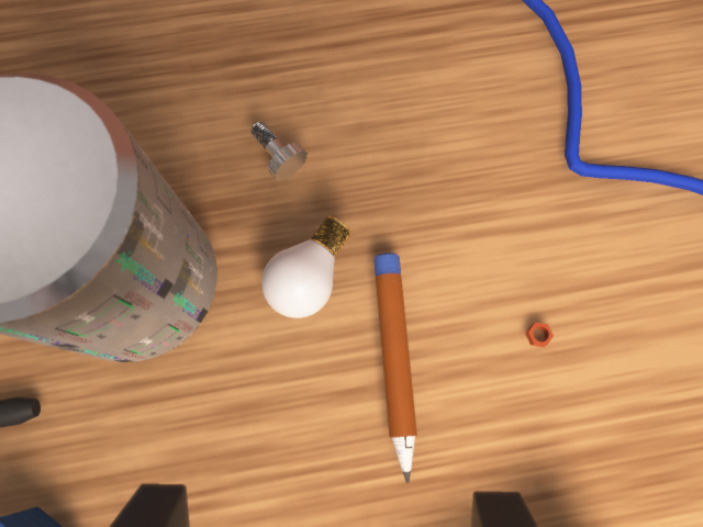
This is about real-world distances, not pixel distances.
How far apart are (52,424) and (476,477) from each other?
0.593ft

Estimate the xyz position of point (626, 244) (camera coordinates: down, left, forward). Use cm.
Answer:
(-0.9, -12.9, 26.5)

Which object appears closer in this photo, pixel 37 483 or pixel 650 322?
pixel 37 483

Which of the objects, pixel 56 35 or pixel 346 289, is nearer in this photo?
pixel 346 289

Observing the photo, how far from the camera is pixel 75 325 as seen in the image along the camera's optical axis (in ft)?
0.546

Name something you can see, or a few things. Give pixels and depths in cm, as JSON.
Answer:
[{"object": "nut", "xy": [544, 329], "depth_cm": 25.2}, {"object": "can", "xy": [91, 231], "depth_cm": 14.8}, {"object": "marker", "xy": [395, 358], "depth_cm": 23.8}, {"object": "bolt", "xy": [280, 154], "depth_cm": 25.4}, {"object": "bulb", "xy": [304, 271], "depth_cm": 22.9}]

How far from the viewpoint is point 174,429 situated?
0.241 metres

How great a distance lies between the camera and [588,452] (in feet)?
0.788

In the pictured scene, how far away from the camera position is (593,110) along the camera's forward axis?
283mm

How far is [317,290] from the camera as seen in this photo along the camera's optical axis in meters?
0.231

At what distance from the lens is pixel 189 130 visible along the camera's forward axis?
278 millimetres

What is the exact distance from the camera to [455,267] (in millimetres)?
261

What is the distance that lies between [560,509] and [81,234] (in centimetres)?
21.0

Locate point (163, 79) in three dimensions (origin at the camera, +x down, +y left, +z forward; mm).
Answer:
(-93, 95, 285)

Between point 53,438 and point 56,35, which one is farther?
point 56,35

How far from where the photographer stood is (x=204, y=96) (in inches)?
11.13

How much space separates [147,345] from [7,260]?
8.2 cm

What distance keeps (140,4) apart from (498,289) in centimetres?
23.4
